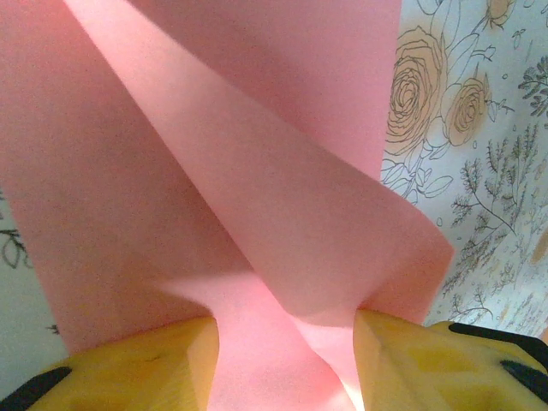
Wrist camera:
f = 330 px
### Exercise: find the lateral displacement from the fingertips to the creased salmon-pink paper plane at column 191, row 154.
Left 2.0 cm

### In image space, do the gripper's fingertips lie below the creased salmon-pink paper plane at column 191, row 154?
Yes

